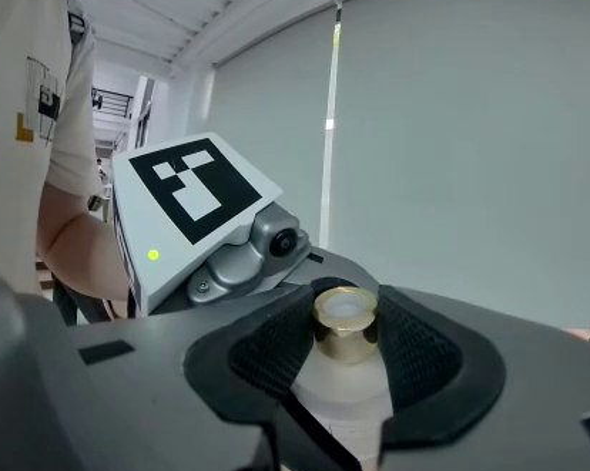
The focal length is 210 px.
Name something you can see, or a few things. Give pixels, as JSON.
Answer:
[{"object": "small container", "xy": [345, 403]}, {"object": "gold cap", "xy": [348, 325]}]

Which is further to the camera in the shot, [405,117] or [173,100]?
[173,100]

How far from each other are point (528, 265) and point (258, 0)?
2.57 metres

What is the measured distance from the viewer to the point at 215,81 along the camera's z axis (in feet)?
7.18

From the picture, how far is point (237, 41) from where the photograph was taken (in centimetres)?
169.1

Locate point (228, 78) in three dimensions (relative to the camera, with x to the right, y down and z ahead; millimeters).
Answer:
(-825, -1662, 1985)

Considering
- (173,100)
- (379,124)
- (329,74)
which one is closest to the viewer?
(379,124)

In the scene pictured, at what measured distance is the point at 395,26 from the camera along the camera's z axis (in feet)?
2.49

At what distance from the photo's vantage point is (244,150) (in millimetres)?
1846

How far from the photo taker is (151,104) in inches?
140.45

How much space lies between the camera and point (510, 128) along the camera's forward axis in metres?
0.55

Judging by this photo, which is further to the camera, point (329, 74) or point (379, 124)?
point (329, 74)

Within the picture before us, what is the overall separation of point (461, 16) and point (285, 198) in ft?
5.25

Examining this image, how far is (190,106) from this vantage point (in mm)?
2215

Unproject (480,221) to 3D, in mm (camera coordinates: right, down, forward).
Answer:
(811, -19, 736)

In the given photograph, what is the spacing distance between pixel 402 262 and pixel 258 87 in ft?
5.97

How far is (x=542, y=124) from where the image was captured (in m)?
0.44

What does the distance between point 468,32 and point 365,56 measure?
0.61 m
